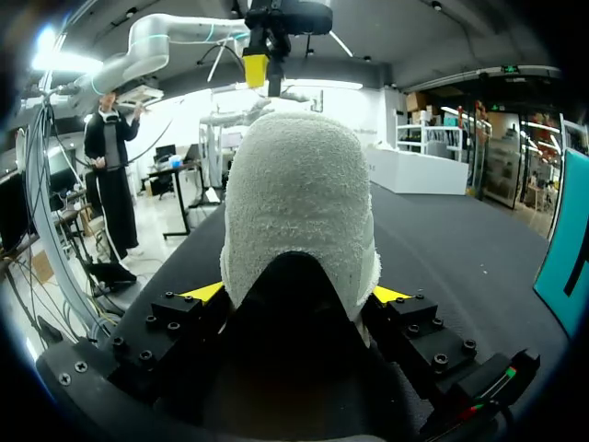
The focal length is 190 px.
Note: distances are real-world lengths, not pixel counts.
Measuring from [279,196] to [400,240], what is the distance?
20.5 cm

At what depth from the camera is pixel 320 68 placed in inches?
149.82

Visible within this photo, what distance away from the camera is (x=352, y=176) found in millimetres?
67

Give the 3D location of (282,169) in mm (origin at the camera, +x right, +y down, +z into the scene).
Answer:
(-5, -16, 65)

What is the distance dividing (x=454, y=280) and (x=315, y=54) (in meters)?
5.294

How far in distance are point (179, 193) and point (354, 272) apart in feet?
6.508

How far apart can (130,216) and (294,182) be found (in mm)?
1851

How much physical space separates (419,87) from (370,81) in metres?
1.316

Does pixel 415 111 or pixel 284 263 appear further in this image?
pixel 415 111

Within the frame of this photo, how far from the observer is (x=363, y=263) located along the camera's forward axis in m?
0.075

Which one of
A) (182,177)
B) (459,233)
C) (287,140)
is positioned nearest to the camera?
(287,140)

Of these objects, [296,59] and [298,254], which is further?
[296,59]

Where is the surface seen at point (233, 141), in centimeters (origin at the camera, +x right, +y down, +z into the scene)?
(-147.4, -178.7, 419.5)

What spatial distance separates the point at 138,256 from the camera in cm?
147.9

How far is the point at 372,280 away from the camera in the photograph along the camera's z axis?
0.083m

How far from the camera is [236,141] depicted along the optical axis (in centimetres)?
423.2

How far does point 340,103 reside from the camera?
427.5 centimetres

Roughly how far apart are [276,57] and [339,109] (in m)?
4.936

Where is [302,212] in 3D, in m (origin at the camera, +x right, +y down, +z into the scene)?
(0.002, -0.002, 0.066)

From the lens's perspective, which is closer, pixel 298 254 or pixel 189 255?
pixel 298 254

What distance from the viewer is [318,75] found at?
12.750ft

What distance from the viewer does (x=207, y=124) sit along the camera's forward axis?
1682 millimetres

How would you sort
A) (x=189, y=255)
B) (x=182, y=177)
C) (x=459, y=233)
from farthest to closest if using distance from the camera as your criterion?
(x=182, y=177)
(x=459, y=233)
(x=189, y=255)
